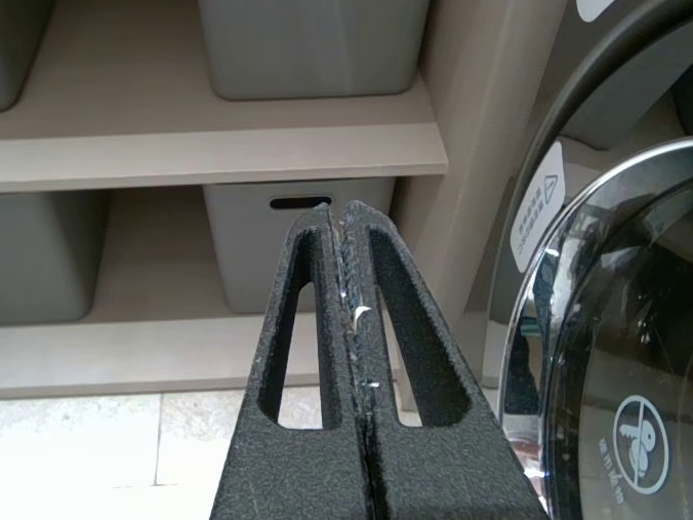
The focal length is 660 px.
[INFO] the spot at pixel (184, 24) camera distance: 81cm
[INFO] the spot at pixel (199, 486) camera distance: 87cm
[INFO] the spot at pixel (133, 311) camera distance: 99cm
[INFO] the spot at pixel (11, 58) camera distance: 67cm
